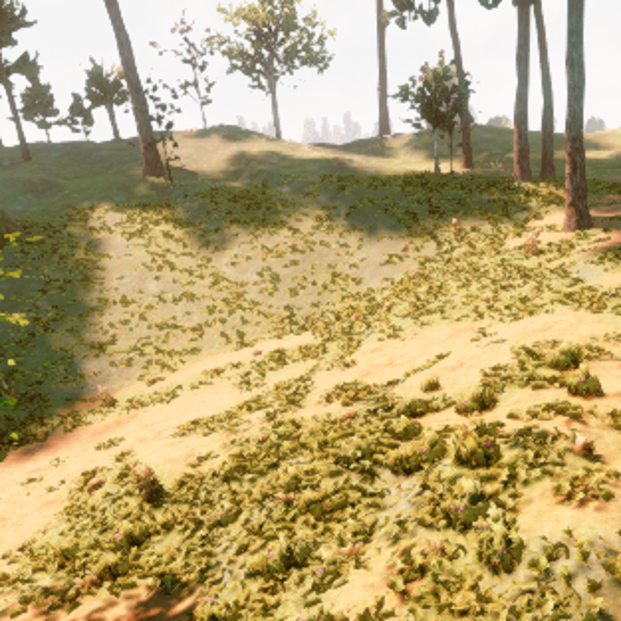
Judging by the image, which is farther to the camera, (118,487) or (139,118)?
(139,118)

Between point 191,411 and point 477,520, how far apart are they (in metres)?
12.5

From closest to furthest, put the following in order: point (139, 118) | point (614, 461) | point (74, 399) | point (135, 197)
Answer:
point (614, 461) < point (74, 399) < point (135, 197) < point (139, 118)

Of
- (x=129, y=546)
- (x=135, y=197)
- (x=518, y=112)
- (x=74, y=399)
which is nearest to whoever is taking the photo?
(x=129, y=546)

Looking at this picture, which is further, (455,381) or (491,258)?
(491,258)

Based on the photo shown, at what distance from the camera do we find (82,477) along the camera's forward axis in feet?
52.9

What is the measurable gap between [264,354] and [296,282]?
19.7 feet

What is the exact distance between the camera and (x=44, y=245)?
33359mm

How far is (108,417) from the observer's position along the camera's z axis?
69.2 ft

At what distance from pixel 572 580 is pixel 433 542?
2.14 metres

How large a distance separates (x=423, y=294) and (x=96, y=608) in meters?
15.4

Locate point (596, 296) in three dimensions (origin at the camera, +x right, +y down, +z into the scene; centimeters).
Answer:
(798, -35, 1732)

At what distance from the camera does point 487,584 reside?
7.10m

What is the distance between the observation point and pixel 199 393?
2116cm

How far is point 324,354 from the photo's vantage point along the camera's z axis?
825 inches

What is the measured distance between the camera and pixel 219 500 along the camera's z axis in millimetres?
12725

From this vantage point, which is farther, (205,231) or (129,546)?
(205,231)

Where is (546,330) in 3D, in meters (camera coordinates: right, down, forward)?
(6.07, 0.55, 15.93)

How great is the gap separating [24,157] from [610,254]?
40.4m

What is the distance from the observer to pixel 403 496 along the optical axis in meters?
9.95

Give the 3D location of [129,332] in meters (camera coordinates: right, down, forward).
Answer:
(-7.13, 1.13, 26.86)

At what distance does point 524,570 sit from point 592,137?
1948 inches

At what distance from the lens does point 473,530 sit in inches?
320
